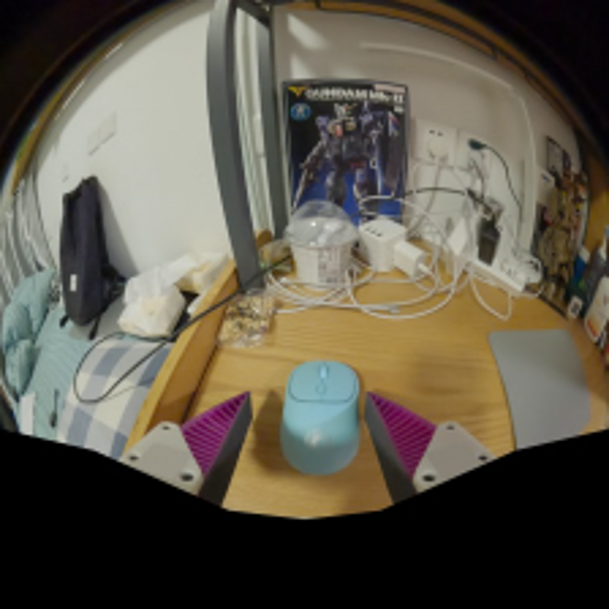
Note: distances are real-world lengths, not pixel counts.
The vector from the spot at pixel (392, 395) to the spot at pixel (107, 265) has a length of 88.7 cm.
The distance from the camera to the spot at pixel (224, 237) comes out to 54.3 cm.
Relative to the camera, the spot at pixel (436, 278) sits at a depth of 32.6 cm.
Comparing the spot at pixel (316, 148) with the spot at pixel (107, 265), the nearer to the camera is the spot at pixel (316, 148).
